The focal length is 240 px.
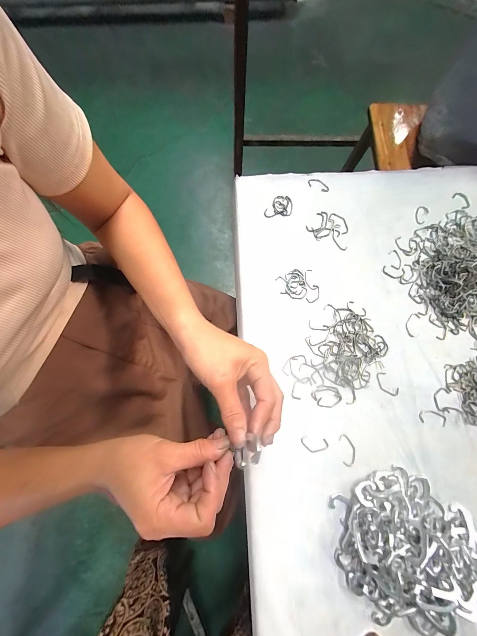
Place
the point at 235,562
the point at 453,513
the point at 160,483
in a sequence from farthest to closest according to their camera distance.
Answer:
the point at 235,562, the point at 453,513, the point at 160,483

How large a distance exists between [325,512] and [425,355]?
25.3 cm

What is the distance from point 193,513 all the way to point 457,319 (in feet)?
1.408

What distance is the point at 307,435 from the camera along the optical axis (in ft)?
1.044

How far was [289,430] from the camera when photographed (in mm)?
319

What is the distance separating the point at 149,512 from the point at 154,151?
205.2 cm

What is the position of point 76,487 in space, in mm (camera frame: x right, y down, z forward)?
(-139, 145, 204)

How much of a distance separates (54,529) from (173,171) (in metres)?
2.007

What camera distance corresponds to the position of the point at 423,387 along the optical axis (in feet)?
1.093

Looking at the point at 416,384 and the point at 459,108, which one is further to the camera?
the point at 459,108

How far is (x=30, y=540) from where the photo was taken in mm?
894

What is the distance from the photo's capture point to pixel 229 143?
1.320m

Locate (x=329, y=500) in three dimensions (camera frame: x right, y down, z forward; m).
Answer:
(0.114, 0.229, 0.298)

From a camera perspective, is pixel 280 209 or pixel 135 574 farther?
pixel 135 574

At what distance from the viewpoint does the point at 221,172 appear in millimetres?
1421

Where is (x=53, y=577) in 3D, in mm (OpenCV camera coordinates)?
(-699, 980, 898)

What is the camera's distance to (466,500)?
0.301 meters

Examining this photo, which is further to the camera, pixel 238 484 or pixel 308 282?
pixel 238 484

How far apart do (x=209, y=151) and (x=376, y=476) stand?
171.6 cm

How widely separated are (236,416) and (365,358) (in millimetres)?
236

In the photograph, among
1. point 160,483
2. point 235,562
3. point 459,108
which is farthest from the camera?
point 235,562

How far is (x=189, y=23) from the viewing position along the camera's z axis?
1306 millimetres

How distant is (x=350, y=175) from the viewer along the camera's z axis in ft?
1.372
